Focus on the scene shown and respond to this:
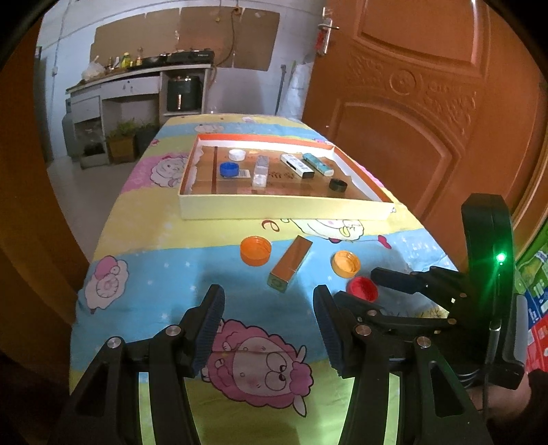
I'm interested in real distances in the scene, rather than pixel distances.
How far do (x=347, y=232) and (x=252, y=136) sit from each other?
0.27 meters

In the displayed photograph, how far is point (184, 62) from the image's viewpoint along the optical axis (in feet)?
3.18

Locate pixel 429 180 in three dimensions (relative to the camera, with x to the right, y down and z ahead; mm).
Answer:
(470, -158, 483)

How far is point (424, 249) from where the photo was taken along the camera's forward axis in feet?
0.89

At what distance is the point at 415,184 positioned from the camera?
52.7 cm

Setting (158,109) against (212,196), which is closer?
(212,196)

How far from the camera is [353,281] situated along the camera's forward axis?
0.19m

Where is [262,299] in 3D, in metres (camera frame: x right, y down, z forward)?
(-0.007, 0.056, 0.176)

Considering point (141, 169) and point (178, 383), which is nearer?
point (178, 383)

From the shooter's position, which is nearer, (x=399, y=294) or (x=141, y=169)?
(x=399, y=294)

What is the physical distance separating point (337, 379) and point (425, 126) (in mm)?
656

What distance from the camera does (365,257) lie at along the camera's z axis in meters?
0.23

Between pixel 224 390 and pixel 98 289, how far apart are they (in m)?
0.14

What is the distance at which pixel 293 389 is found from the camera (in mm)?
122

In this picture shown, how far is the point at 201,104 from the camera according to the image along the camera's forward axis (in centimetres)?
124.2

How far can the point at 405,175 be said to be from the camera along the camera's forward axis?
0.55 meters

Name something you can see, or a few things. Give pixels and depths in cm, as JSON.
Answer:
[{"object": "red cap", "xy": [362, 288], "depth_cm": 18.9}, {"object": "yellow-orange cap", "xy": [345, 263], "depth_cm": 21.4}, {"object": "shallow cream tray", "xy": [284, 209], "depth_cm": 25.0}, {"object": "brown door", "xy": [428, 120], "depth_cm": 41.4}, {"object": "orange cap", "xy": [255, 252], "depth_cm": 20.2}, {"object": "gold box", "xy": [291, 264], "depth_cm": 18.9}]

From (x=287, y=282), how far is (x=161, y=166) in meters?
0.29
